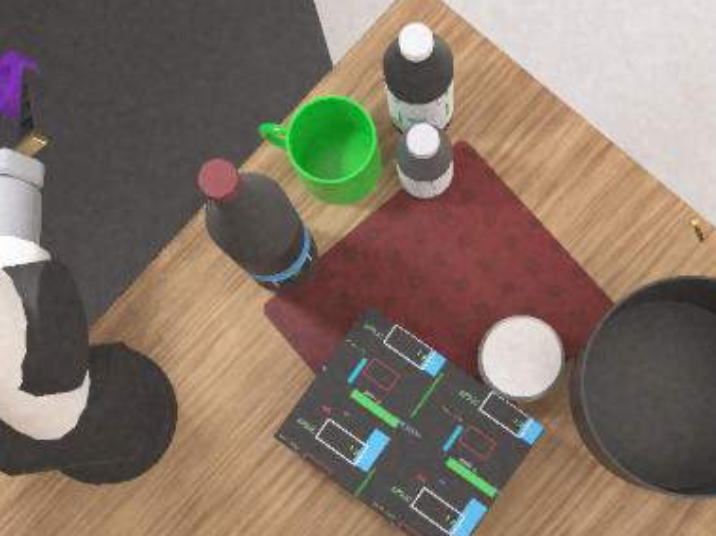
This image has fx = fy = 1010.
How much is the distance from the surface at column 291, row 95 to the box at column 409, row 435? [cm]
They're about 90.2 centimeters apart.
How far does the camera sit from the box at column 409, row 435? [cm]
Roughly 96.8 centimeters from the viewpoint.
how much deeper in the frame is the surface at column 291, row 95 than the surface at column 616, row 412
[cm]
My estimate is 72.7 centimeters.
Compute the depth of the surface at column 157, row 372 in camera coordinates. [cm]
It's roughly 102.7 centimeters from the lens.
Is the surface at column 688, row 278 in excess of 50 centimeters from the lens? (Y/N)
Y
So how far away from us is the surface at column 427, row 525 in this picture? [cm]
95.0 centimeters.
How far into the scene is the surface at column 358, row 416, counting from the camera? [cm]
It's roughly 97.6 centimeters from the lens.
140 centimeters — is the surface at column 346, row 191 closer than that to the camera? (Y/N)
Y
